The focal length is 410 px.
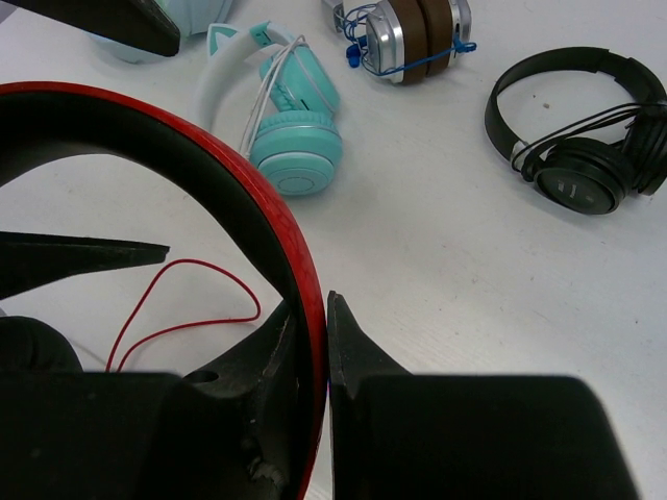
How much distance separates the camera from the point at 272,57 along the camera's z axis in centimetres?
38.2

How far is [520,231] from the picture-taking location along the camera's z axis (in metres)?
0.360

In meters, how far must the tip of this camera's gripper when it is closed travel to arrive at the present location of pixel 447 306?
0.224

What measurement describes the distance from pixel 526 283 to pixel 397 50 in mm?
245

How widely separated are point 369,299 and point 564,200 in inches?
7.48

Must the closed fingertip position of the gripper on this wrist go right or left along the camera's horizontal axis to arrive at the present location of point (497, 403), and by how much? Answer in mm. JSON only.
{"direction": "right", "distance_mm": 20}

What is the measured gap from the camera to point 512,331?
0.332 metres

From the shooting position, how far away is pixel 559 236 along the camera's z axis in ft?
1.159

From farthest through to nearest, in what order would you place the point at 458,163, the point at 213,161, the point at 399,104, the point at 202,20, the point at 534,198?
1. the point at 202,20
2. the point at 399,104
3. the point at 458,163
4. the point at 534,198
5. the point at 213,161

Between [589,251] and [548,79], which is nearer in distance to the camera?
[589,251]

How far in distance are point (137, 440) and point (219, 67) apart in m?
0.473

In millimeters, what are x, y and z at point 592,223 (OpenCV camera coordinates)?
(225, -29, 353)

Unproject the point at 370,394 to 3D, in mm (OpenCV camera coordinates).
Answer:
(4, 14, 41)

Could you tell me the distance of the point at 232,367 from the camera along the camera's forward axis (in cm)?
7.9

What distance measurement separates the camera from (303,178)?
358 mm

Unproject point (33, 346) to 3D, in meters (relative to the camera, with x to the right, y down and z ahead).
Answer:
(-0.119, 0.036, 0.160)

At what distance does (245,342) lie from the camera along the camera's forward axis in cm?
9.6

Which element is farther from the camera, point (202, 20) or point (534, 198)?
point (202, 20)

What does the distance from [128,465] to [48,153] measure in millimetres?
130

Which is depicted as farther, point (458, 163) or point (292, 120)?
point (458, 163)

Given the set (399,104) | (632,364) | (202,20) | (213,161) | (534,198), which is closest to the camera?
(213,161)

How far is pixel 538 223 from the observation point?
0.360 metres

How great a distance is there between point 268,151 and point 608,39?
37.1 cm

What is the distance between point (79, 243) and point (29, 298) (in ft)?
1.284

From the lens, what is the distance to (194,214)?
1.375 feet

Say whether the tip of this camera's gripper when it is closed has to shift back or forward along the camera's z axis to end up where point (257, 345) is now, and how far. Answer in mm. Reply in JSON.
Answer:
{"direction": "back", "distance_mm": 56}

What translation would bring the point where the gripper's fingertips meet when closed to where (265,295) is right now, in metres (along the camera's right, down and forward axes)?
(-0.057, 0.019, 0.227)
